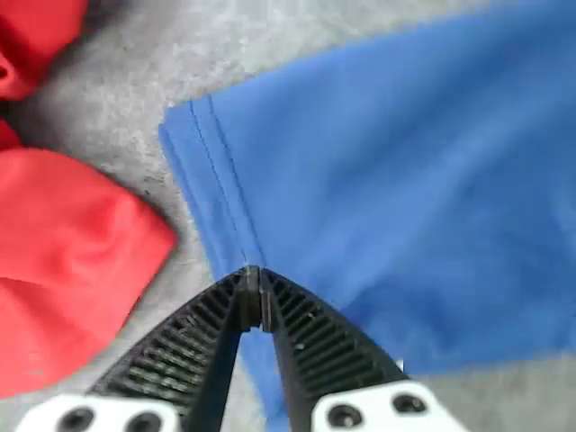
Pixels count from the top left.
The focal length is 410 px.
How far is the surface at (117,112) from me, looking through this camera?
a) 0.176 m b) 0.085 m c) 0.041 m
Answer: a)
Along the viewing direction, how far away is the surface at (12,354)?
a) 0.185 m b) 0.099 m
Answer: a)
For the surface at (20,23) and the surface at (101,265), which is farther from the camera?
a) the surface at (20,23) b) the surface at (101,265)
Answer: b)
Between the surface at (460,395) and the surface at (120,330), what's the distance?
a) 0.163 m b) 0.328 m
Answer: a)
